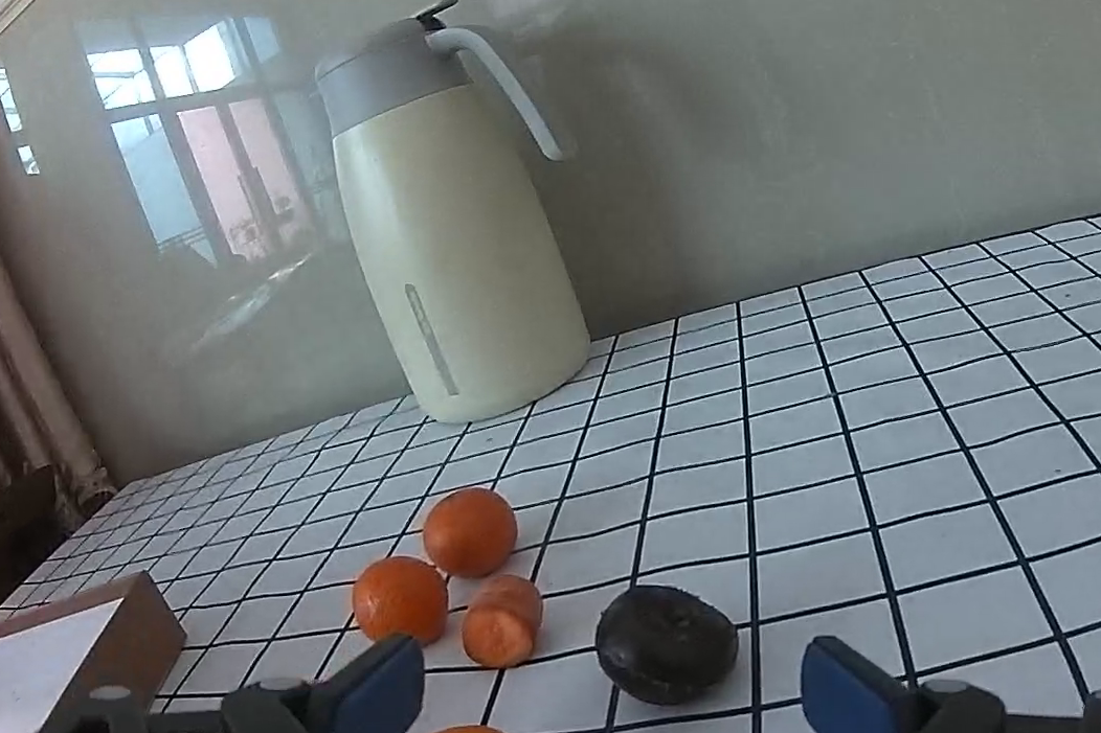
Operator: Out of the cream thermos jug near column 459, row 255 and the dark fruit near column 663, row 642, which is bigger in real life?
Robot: the cream thermos jug
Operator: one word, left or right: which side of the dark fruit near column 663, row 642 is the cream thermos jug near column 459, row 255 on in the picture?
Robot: left
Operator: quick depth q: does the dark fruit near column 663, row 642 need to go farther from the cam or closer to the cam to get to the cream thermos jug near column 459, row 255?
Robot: farther
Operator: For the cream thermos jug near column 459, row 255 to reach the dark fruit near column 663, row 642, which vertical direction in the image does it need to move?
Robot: down
